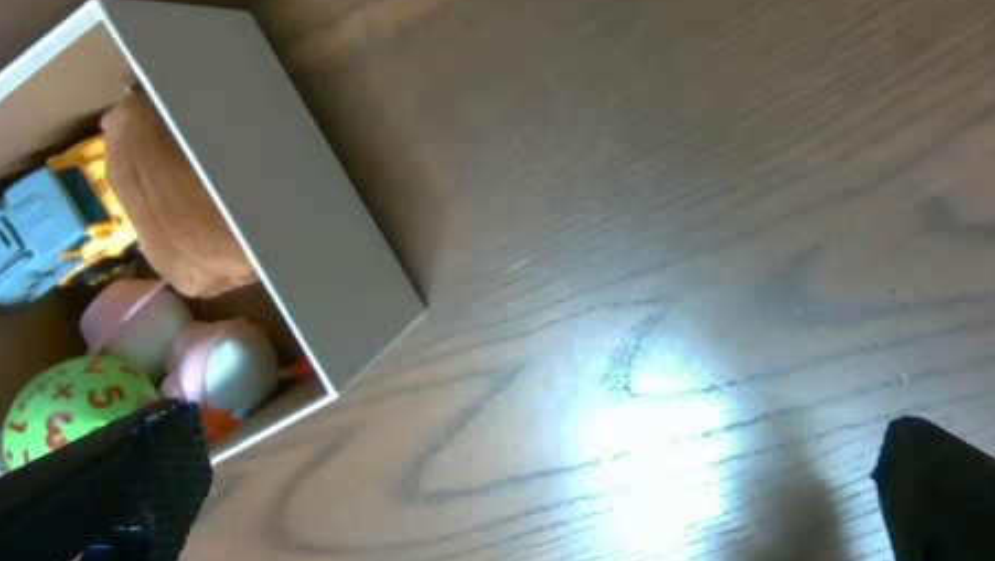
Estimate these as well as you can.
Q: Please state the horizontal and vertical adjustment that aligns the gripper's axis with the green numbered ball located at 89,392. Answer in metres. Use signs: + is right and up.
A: -0.212, -0.149
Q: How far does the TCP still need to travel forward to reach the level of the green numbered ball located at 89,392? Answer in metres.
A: 0.195
